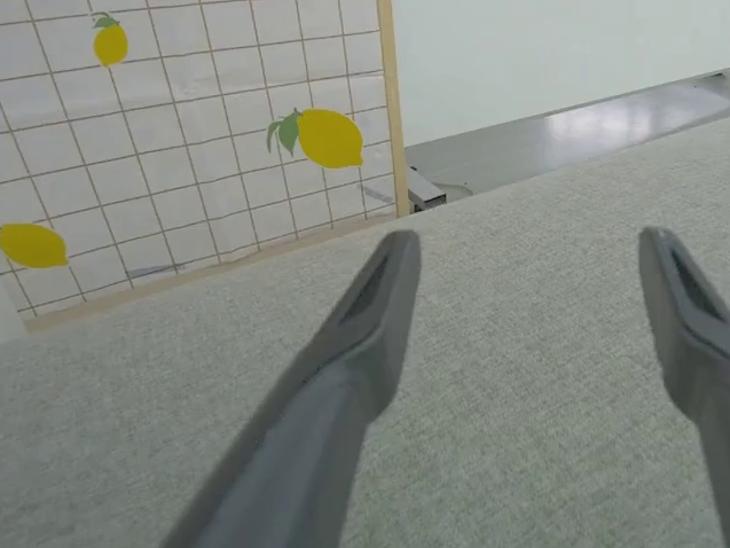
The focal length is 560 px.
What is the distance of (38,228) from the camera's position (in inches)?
27.11

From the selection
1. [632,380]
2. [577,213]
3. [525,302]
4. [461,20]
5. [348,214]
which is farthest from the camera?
[461,20]

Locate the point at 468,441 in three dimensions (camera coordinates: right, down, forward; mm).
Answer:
(28, 46, 160)

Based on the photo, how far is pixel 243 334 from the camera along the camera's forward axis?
22.0 centimetres

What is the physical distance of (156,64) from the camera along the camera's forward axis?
25.05 inches

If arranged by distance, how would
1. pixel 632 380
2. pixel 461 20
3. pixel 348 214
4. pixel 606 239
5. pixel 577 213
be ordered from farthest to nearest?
pixel 461 20, pixel 348 214, pixel 577 213, pixel 606 239, pixel 632 380

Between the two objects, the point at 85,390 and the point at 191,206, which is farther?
the point at 191,206

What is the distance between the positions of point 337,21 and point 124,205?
0.32 metres

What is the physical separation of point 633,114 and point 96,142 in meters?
1.04

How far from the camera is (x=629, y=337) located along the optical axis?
0.18 meters

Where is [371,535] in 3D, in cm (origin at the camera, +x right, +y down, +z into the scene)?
(0.2, 6.2, 14.4)

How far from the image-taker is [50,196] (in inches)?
26.56

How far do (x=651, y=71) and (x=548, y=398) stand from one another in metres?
1.23

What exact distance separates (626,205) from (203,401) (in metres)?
0.20

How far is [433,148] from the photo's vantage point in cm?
108.0

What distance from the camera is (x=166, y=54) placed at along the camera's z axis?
2.079 feet

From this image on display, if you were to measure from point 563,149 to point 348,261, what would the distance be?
0.93m

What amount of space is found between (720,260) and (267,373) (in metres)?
0.18

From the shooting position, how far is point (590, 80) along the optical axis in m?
1.08

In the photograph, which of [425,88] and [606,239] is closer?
[606,239]

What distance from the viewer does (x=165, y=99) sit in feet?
2.16

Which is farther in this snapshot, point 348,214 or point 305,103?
point 348,214

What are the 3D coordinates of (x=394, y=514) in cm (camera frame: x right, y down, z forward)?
(0.8, 5.8, 14.7)
